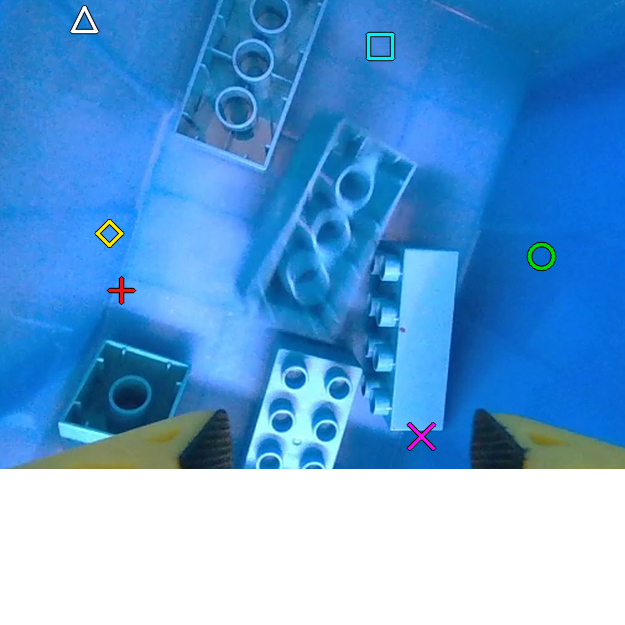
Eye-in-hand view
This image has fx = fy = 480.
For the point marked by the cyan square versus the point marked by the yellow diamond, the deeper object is the point marked by the cyan square.
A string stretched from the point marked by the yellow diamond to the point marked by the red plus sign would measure 0.033 metres.
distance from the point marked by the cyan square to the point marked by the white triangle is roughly 0.112 metres
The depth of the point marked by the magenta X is 0.177 metres.
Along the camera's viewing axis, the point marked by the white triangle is 0.100 metres out.
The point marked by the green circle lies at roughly 0.144 metres from the camera.
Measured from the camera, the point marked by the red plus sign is 0.180 metres away.
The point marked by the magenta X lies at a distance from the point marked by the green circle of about 0.083 metres.
